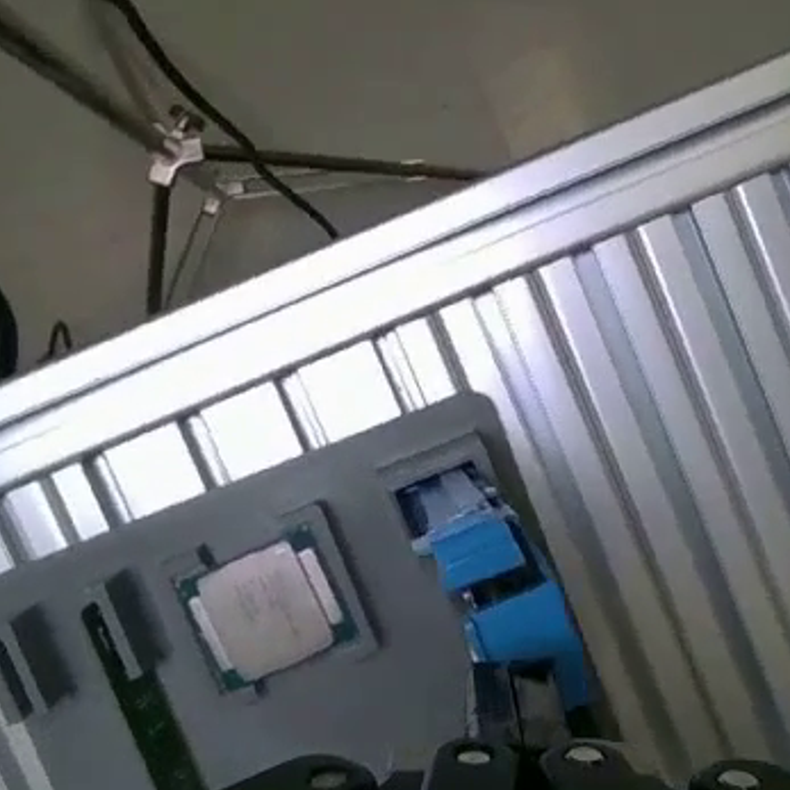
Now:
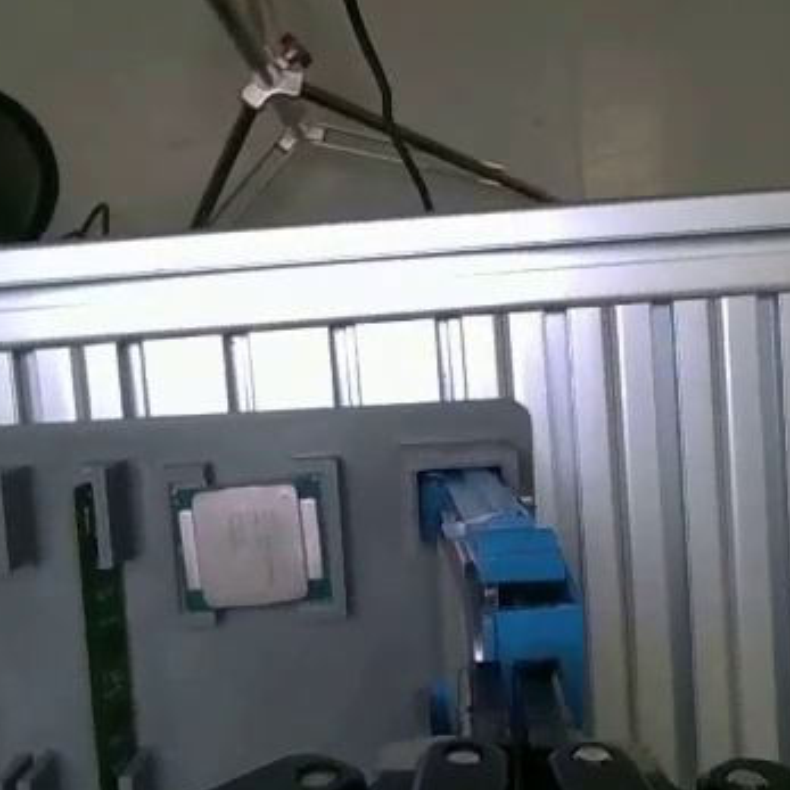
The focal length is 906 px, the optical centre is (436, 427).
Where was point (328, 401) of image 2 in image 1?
[297, 450]
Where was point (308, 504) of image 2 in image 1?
[307, 554]
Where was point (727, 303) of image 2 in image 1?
[645, 231]
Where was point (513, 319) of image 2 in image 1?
[445, 314]
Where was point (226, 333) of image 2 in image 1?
[179, 418]
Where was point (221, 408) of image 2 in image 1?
[199, 489]
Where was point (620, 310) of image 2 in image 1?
[544, 272]
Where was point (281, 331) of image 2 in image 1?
[229, 399]
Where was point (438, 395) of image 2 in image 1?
[398, 409]
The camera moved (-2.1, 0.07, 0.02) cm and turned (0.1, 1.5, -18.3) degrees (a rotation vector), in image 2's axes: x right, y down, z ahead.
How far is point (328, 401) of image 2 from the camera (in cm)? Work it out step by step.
Same point in image 1: (297, 450)
Lens distortion: small
With the camera's turn undone = (297, 450) rotated by (-0.1, -1.5, 18.3) degrees = (273, 403)
Disparity in x = 273 - 328 = -55 px
Pixels from centre = 273 - 436 = -163 px
Depth = (focal length * move right - pixels from centre * move ahead) / disparity = (906 * (-2.1) - (-163) * 0.02) / (-55) = (-1902.6 - (-3.26)) / (-55) = -1899.34 / (-55) = 34.5 cm
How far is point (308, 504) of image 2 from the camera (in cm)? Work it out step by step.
Same point in image 1: (307, 554)
Lens distortion: small
With the camera's turn undone = (307, 554) rotated by (-0.1, -1.5, 18.3) degrees = (249, 505)
Disparity in x = 249 - 308 = -59 px
Pixels from centre = 249 - 436 = -187 px
Depth = (focal length * move right - pixels from centre * move ahead) / disparity = (906 * (-2.1) - (-187) * 0.02) / (-59) = (-1902.6 - (-3.74)) / (-59) = -1898.86 / (-59) = 32.2 cm
